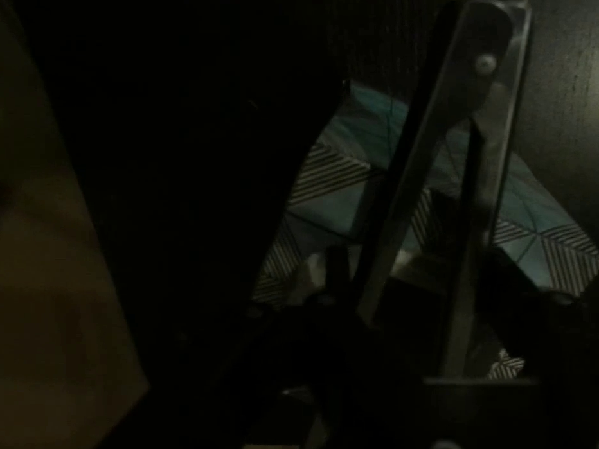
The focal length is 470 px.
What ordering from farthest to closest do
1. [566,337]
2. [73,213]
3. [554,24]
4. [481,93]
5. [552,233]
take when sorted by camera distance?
[73,213]
[554,24]
[552,233]
[481,93]
[566,337]

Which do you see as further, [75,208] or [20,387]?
[75,208]

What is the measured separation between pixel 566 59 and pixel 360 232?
185 mm

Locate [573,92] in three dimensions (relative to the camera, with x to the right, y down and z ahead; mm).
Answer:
(158, -76, 263)

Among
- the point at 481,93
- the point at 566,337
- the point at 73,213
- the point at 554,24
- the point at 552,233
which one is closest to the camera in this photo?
the point at 566,337

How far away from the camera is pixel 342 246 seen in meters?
0.161

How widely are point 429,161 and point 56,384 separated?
0.275 metres

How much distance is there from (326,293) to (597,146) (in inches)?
9.23

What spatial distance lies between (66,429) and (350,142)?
0.889 feet

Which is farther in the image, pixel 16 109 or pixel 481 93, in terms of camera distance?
pixel 16 109

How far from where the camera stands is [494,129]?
136 millimetres

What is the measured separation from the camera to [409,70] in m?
0.271

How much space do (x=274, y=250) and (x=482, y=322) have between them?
0.078 meters

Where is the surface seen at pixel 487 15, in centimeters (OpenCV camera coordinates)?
(5.0, -5.6, 12.3)

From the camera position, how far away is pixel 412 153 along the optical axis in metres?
0.137

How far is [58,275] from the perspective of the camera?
1.004 feet

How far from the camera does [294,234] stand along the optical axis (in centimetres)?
17.0

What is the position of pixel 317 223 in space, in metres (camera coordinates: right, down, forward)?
(0.007, 0.000, 0.166)

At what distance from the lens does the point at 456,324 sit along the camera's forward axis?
0.159m

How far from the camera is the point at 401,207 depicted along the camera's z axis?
0.470 ft

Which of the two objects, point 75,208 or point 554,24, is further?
point 75,208

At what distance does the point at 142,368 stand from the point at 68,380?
88 mm

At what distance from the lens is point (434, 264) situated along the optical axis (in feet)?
0.541
